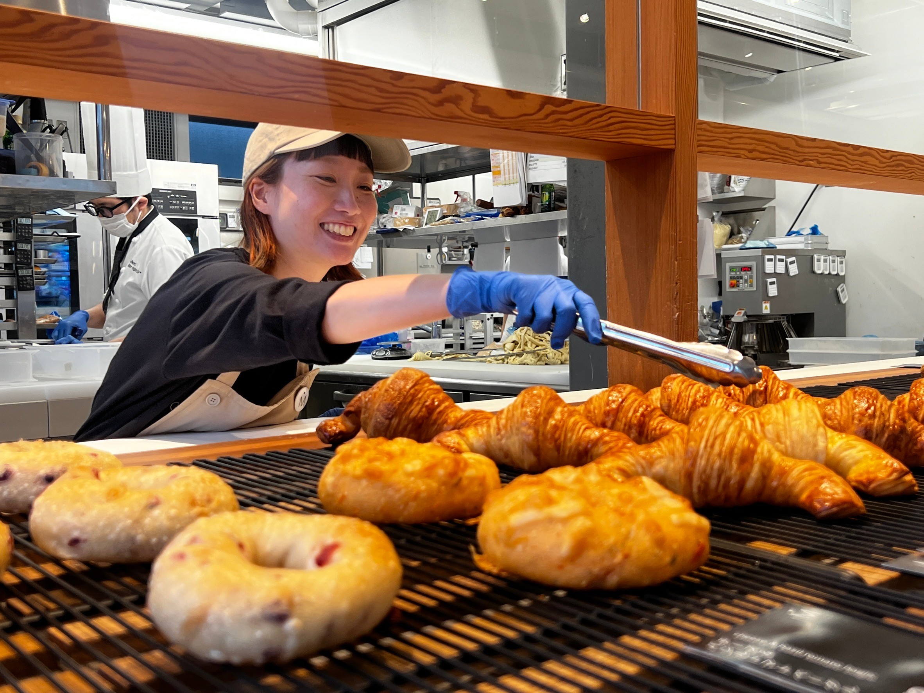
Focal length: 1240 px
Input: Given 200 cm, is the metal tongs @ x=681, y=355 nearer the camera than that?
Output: yes
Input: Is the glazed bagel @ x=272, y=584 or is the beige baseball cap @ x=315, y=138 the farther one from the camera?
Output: The beige baseball cap is farther.
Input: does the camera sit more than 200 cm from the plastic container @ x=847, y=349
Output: yes
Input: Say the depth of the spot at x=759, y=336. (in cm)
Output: I'd say 364.6 cm.
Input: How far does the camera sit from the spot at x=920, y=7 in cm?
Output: The camera is 358.9 cm from the spot at x=920, y=7.
